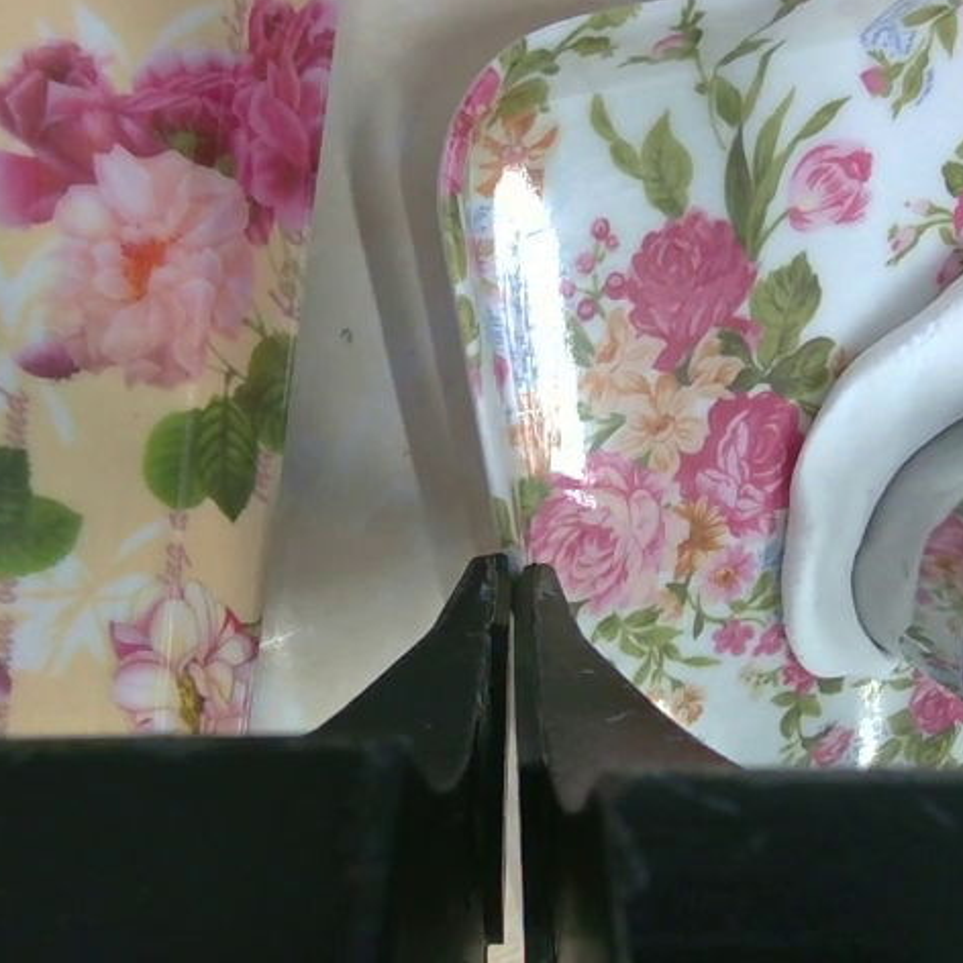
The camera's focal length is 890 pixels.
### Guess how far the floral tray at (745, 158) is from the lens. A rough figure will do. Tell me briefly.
Looks like 15 centimeters.

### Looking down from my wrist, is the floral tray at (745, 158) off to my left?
No.

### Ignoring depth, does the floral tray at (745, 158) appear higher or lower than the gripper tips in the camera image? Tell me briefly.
The floral tray at (745, 158) is higher in the camera image.

